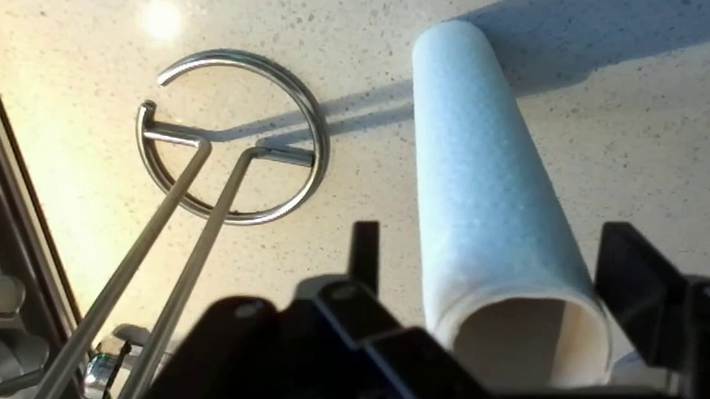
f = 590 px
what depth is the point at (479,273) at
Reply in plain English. 6.7 inches or so.
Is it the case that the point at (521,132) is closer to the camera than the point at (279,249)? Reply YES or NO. YES
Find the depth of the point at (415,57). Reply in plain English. 14.9 inches or so.
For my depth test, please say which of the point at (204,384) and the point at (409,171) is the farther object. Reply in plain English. The point at (409,171) lies farther out.
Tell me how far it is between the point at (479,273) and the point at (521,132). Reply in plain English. Approximately 3.9 inches.
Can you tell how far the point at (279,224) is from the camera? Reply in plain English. It's about 19.0 inches away.
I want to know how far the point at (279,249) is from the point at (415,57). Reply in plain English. 8.0 inches
